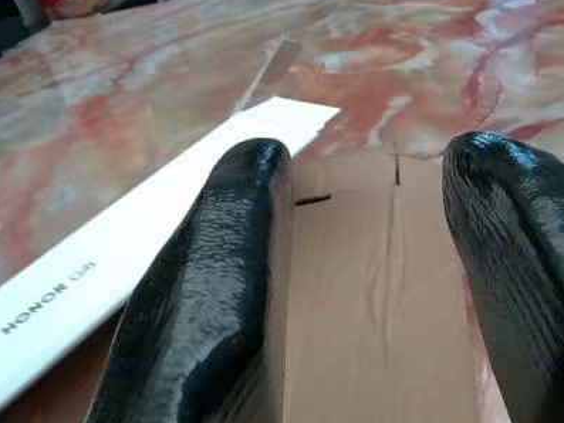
distance camera the spot at (408, 162)
Answer:
29.1 cm
Please report the distance between the lens and the spot at (81, 125).
Answer:
52.2 cm
Please estimate how far the spot at (71, 314) lies from the spot at (424, 40).
Answer:
35.5 cm
Where along the depth axis is the spot at (424, 40), counting from the camera?
Answer:
46.5 cm
